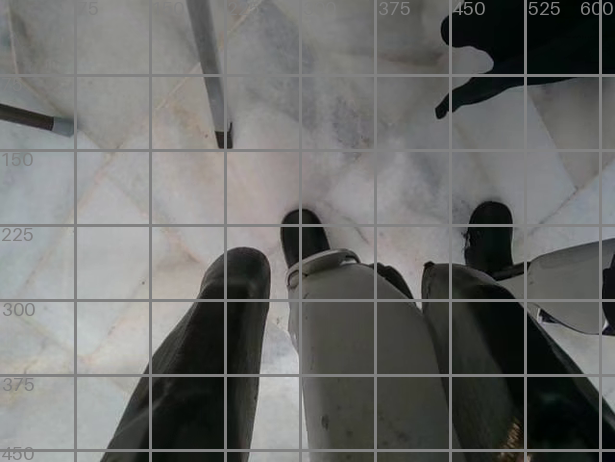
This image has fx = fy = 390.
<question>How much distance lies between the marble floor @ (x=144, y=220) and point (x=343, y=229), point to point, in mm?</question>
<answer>I get 317 mm.</answer>
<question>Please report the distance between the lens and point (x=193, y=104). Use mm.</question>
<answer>600 mm, roughly.</answer>
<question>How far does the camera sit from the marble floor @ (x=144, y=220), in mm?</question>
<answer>It's 618 mm away.</answer>
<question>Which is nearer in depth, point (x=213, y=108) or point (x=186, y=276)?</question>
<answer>Point (x=213, y=108).</answer>
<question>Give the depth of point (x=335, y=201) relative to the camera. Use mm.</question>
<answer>I'd estimate 633 mm.</answer>
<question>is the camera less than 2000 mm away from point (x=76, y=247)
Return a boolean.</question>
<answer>True</answer>
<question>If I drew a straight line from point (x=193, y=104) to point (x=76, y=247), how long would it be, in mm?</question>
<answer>Around 294 mm.</answer>
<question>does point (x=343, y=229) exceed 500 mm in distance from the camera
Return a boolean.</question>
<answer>True</answer>
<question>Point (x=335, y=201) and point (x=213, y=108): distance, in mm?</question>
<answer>Around 233 mm.</answer>
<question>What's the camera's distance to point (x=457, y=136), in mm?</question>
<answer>Looks like 629 mm.</answer>
